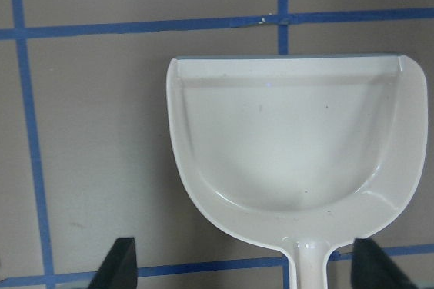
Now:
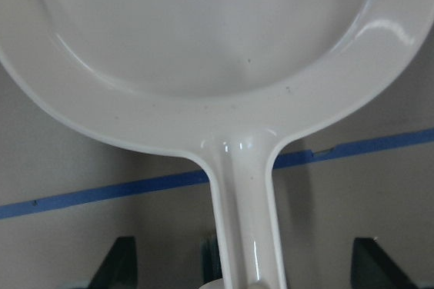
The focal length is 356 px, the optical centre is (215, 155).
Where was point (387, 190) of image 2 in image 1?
hidden
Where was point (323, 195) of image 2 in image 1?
[345, 284]
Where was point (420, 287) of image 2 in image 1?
on the gripper
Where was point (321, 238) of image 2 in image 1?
out of view
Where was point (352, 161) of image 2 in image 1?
hidden
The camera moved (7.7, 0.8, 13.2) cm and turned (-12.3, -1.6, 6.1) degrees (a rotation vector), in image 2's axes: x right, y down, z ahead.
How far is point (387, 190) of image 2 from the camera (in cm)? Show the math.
Match in image 1: hidden, so can't triangulate
Depth by eye ≈ 24.8 cm
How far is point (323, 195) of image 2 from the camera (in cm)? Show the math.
Match in image 1: (345, 284)
Lens distortion: small
Corrected for the turn = (345, 284) rotated by (12.3, 1.6, -6.1) degrees = (358, 189)
Parallax in x = 358 - 323 = 35 px
Pixels from centre = 358 - 215 = 143 px
Depth = (focal length * move right - pixels from centre * move ahead) / parallax = (356 * 7.7 - 143 * 13.2) / 35 = (2741.2 - 1887.6) / 35 = 853.6 / 35 = 24.4 cm
